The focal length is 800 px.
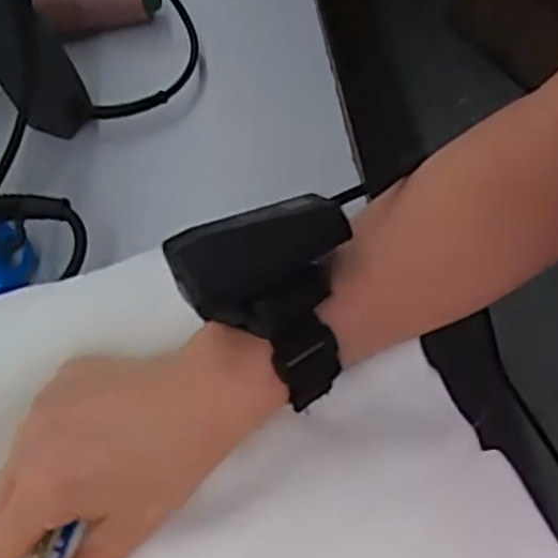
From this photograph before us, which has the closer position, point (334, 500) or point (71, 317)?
point (334, 500)

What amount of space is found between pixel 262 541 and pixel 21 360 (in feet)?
0.47

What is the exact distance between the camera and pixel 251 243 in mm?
311

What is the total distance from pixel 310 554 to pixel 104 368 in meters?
0.12

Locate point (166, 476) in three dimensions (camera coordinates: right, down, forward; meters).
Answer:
(-0.045, 0.079, 0.337)

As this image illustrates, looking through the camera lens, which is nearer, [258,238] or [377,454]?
[258,238]

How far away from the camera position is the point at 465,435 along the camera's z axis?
1.240 ft

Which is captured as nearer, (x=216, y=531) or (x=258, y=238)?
(x=258, y=238)

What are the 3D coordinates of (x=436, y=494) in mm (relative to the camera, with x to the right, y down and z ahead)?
(71, 96, 363)

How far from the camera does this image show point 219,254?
12.20 inches

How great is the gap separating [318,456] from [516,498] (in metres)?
0.09

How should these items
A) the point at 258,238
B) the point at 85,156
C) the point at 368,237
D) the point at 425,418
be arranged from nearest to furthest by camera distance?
1. the point at 258,238
2. the point at 368,237
3. the point at 425,418
4. the point at 85,156

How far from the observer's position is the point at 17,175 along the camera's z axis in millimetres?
574

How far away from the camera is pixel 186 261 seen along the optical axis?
0.31 m

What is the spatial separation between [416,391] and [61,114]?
31.5 cm

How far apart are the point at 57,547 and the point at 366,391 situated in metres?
0.15

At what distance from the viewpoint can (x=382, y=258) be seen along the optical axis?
1.129ft

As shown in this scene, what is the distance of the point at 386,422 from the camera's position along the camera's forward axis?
382mm

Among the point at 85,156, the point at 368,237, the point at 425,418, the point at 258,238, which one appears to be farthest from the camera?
the point at 85,156

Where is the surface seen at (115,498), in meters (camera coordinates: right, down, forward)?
(-0.065, 0.087, 0.335)

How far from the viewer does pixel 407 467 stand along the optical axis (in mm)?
371

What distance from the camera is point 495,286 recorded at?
0.35 meters

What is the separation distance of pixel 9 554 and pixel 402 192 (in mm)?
220
